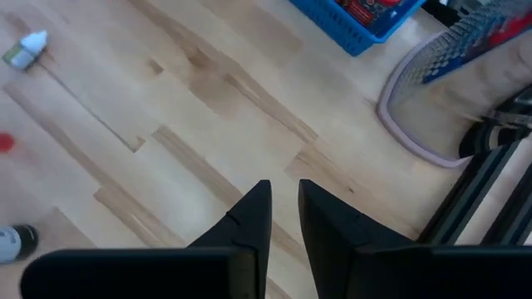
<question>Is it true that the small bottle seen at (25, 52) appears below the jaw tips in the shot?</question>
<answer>No.</answer>
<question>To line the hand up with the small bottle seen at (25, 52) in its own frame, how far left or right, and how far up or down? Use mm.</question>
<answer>Left: 259 mm and up: 50 mm.</answer>
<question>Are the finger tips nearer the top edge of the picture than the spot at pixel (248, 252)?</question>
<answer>Yes.</answer>
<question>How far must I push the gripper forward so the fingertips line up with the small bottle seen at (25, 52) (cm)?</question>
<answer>Approximately 19.9 cm.</answer>
